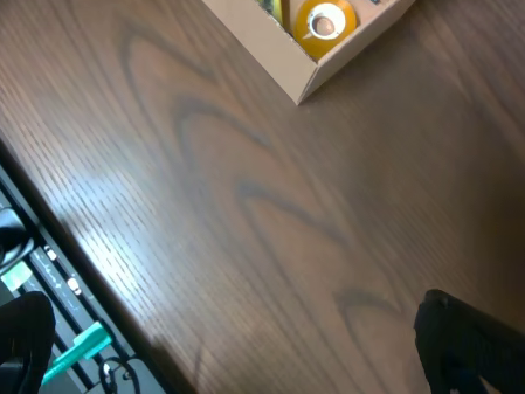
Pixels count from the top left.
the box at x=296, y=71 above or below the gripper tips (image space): above
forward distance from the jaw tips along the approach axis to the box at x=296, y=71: 9.4 in
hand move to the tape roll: right: 3.6 in; up: 2.5 in; forward: 12.4 in
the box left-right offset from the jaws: right: 2.0 in
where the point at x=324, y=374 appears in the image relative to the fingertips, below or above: below
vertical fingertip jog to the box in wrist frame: up: 1.0 in
